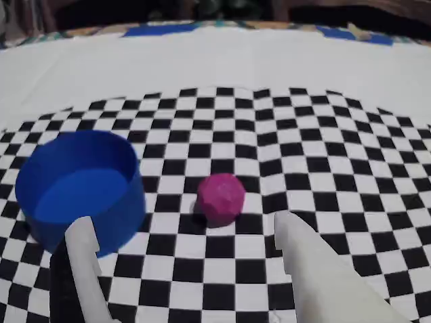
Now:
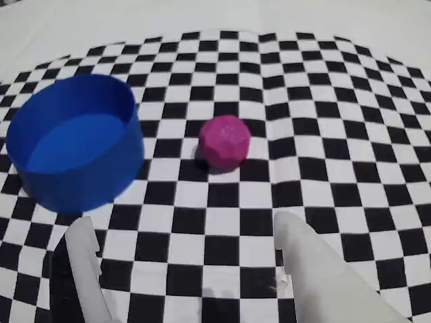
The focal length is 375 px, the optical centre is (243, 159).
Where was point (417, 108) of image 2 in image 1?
[406, 157]
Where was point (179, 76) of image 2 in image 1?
[177, 133]
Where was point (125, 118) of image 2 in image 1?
[127, 174]
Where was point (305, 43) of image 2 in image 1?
[298, 99]
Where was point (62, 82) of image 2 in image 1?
[66, 136]
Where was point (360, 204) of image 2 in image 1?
[348, 253]
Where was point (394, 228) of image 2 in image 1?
[380, 273]
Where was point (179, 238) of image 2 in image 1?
[180, 286]
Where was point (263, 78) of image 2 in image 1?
[258, 135]
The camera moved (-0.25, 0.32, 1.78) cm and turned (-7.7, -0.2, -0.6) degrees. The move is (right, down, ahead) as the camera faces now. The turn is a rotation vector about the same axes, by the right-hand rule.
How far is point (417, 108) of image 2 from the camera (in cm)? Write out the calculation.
In image 1: (406, 157)
Lens distortion: too large to triangulate
Depth: about 30.5 cm
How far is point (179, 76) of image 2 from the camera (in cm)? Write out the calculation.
In image 1: (177, 133)
Lens distortion: small
Without the rotation = (177, 133) rotated by (7.7, 0.2, 0.6) degrees = (178, 81)
Disparity in y = 81 - 76 = 5 px, too small to triangulate
Depth: about 31.4 cm
